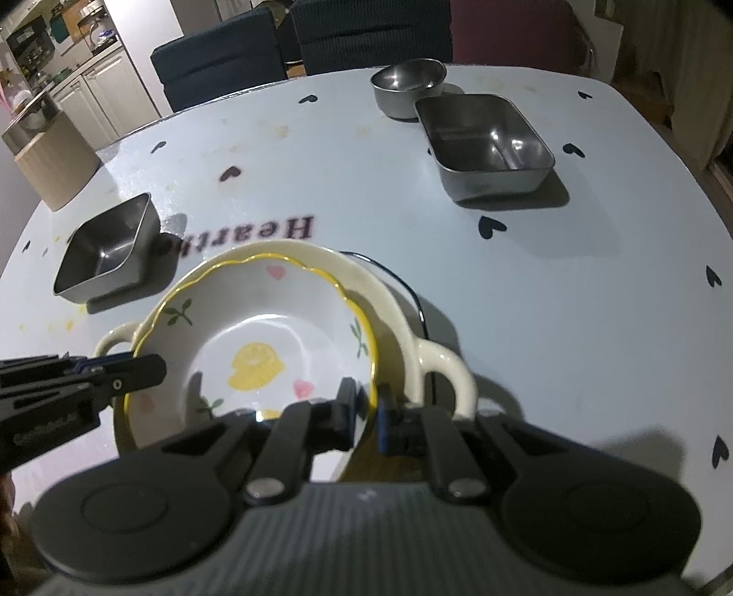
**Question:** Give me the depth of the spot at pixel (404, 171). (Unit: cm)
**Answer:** 29.9 cm

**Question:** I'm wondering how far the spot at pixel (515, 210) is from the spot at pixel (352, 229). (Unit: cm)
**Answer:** 14.0 cm

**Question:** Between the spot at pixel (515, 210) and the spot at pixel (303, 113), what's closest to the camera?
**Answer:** The spot at pixel (515, 210)

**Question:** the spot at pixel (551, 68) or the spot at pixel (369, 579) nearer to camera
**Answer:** The spot at pixel (369, 579)

